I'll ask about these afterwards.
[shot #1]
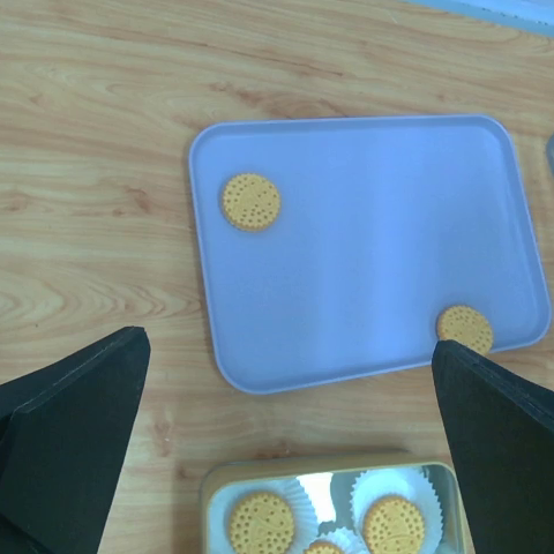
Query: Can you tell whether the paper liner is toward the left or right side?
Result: Right
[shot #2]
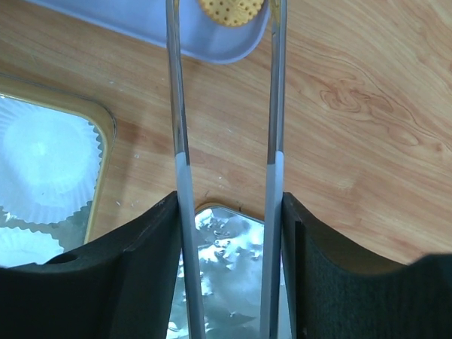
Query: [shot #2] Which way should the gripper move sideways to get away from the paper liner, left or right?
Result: Right
